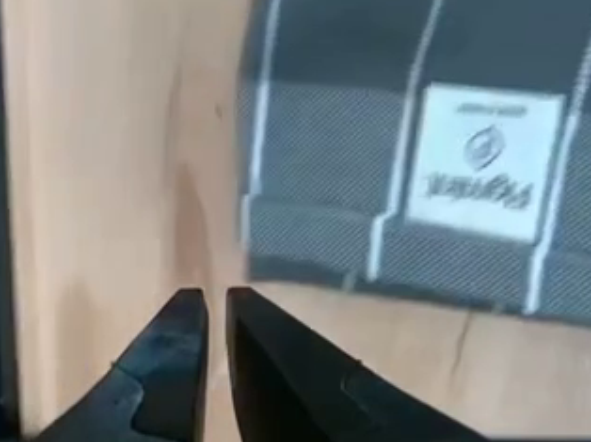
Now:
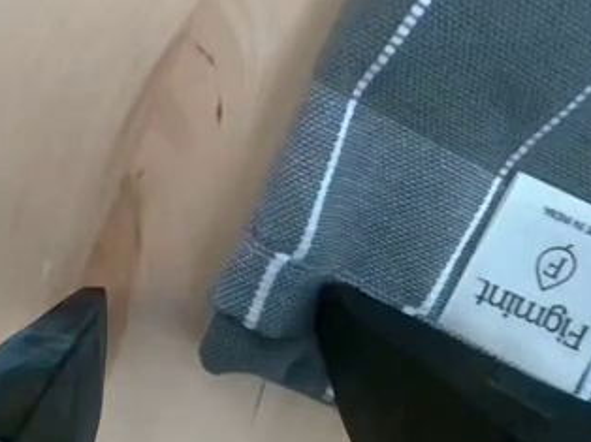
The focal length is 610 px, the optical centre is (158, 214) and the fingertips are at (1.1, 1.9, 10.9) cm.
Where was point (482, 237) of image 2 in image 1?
[418, 144]
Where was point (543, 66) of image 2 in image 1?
[391, 10]
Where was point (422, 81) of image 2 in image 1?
[309, 51]
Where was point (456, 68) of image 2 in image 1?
[329, 35]
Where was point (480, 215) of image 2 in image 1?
[406, 129]
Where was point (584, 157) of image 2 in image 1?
[469, 55]
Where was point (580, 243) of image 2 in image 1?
[497, 123]
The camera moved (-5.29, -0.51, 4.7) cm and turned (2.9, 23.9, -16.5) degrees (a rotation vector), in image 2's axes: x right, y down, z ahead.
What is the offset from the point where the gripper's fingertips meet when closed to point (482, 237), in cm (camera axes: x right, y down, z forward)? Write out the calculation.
Same point in image 1: (418, 144)
Lens distortion: small
With the camera's turn undone = (418, 144) rotated by (-2.9, -23.9, 16.5) degrees = (156, 215)
Disparity in x = 156 - 482 = -326 px
Pixels from centre = 156 - 158 = -2 px
Depth = (focal length * move right - pixels from centre * move ahead) / disparity = (610 * (-5.29) - (-2) * 4.7) / (-326) = (-3226.9 - (-9.4)) / (-326) = -3217.5 / (-326) = 9.9 cm
Right of the camera = (x - centre x) * depth / focal length = (482 - 158) * 9.9 / 610 = 5.3 cm
Down from the camera = (y - centre y) * depth / focal length = (237 - 214) * 9.9 / 610 = 0.4 cm
Offset = (right, down, depth) - fingertips = (5.3, 0.4, 9.9) - (1.1, 1.9, 10.9) = (4.2, -1.5, -1.0) cm
Is that point where the fingertips would close? maybe
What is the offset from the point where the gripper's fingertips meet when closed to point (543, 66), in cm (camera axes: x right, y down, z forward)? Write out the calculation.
Same point in image 1: (391, 10)
Lens distortion: small
With the camera's turn undone = (391, 10) rotated by (-2.9, -23.9, 16.5) degrees = (167, 91)
Disparity in x = 167 - 543 = -376 px
Pixels from centre = 167 - 158 = 9 px
Depth = (focal length * move right - pixels from centre * move ahead) / disparity = (610 * (-5.29) - 9 * 4.7) / (-376) = (-3226.9 - 42.3) / (-376) = -3269.2 / (-376) = 8.7 cm
Right of the camera = (x - centre x) * depth / focal length = (543 - 158) * 8.7 / 610 = 5.5 cm
Down from the camera = (y - centre y) * depth / focal length = (66 - 214) * 8.7 / 610 = -2.1 cm
Offset = (right, down, depth) - fingertips = (5.5, -2.1, 8.7) - (1.1, 1.9, 10.9) = (4.4, -4.0, -2.2) cm
Is that point where the fingertips would close? no
